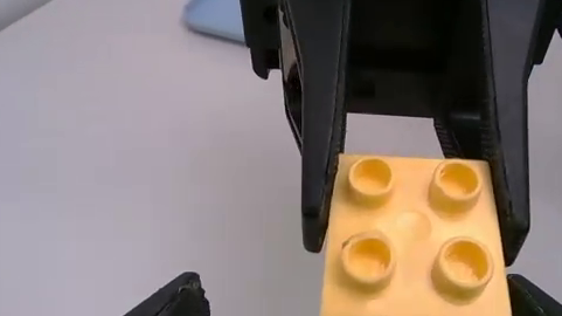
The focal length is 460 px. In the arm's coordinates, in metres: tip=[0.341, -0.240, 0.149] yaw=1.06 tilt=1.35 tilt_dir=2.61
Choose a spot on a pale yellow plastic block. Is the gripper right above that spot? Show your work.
Pale yellow plastic block: pixel (414, 306)
Spot straight below the gripper: (350, 299)
Gap right in the picture ~ 0.008 m
Gap up in the picture ~ -0.013 m
Picture right, in the arm's axes = (cos(yaw), sin(yaw)) = (cos(1.06), sin(1.06)) = (0.489, 0.872)
Picture up, in the arm's axes = (-sin(yaw), cos(yaw)) = (-0.872, 0.489)
Move = gap right * picture right + gap up * picture up = 0.008 * (0.489, 0.872) + (-0.013) * (-0.872, 0.489) = (0.015, 0.001) m
Goal = tip + move = (0.341, -0.240) + (0.015, 0.001) = (0.356, -0.239) m
Distance to move = sqrt(0.015**2 + 0.001**2) = 0.015 m
Lined up (within 0.02 m)? 0.015 < 0.02, so yes
